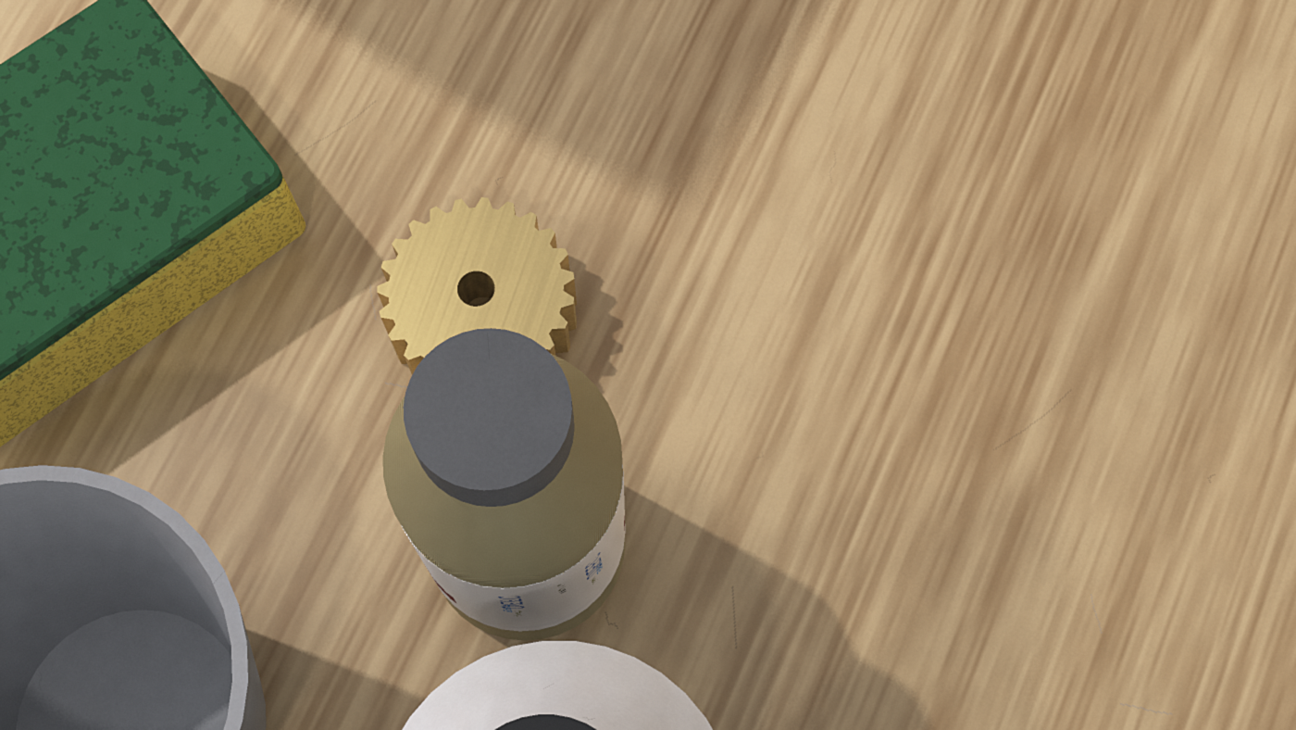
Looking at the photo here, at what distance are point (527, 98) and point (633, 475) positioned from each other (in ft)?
0.346

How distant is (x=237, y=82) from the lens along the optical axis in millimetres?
458

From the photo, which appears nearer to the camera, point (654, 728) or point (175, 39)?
point (654, 728)

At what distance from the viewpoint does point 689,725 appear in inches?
12.26

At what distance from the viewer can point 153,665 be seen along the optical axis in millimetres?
408

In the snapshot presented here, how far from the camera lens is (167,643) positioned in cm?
41.0

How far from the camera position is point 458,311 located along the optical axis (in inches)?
16.50

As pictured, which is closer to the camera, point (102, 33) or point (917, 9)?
point (102, 33)

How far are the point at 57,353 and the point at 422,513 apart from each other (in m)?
0.126

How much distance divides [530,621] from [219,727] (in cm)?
8.0

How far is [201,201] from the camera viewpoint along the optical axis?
40.7 cm

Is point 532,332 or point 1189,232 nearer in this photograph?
point 532,332

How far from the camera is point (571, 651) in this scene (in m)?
0.317

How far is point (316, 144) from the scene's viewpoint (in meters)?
0.453

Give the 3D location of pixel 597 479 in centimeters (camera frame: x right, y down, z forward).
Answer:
(-1.0, 2.2, 33.4)

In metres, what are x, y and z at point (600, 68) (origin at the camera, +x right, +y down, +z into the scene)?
(-0.013, -0.078, 0.460)

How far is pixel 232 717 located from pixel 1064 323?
227mm

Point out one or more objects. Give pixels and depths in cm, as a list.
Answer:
- gear (472, 270): 42.2 cm
